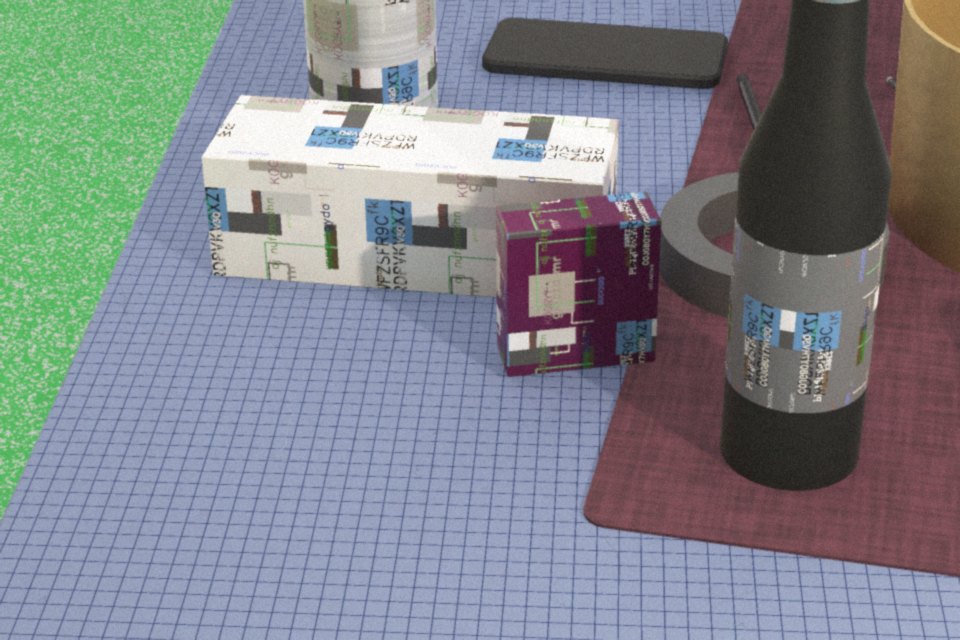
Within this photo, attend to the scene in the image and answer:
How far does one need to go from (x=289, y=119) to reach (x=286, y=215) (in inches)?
2.15

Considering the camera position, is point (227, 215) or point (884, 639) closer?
point (884, 639)

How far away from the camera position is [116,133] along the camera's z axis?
262.1cm

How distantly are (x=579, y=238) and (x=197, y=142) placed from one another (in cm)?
32.5

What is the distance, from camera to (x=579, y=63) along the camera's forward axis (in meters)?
1.16

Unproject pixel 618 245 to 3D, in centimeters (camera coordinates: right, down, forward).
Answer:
(6.2, -3.3, 85.9)

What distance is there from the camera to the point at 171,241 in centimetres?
100.1

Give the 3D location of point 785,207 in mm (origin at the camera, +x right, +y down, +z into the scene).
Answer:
(118, -44, 744)

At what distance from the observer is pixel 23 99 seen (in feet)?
8.90

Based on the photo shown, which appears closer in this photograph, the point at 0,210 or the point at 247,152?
the point at 247,152

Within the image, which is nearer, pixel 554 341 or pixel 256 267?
pixel 554 341

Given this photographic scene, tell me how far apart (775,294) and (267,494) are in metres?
0.23

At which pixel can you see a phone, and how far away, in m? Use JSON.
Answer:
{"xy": [606, 53], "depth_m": 1.170}

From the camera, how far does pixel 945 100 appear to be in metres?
0.93

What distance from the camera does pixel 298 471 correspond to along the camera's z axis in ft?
2.72

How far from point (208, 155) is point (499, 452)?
21.8cm

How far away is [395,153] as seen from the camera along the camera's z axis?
36.77 inches

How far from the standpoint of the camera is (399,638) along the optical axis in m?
0.74
